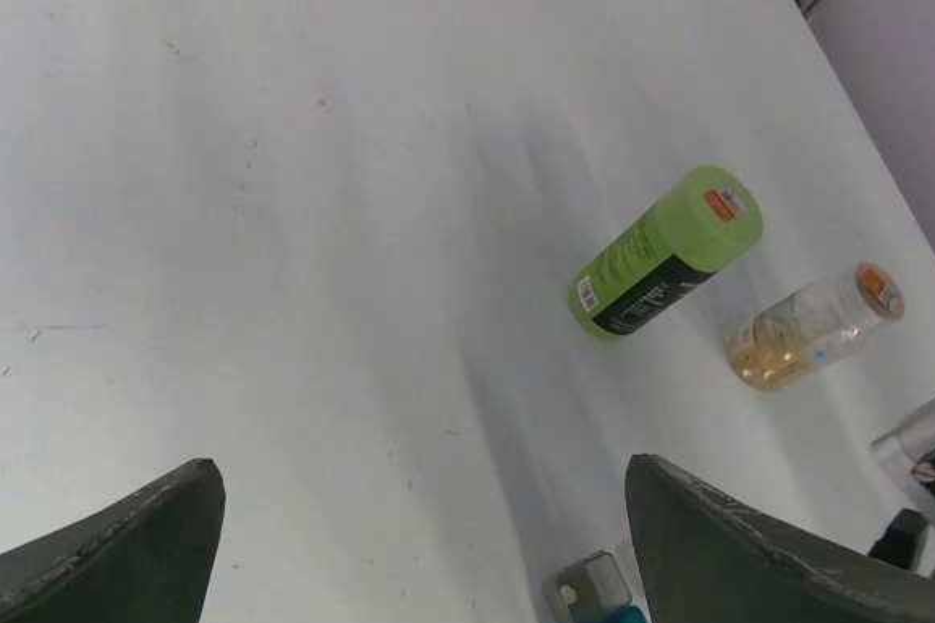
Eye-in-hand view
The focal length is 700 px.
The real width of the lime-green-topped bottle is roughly 4.6 cm.
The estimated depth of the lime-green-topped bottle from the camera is 34.0 cm.
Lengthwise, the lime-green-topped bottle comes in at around 11.2 cm.
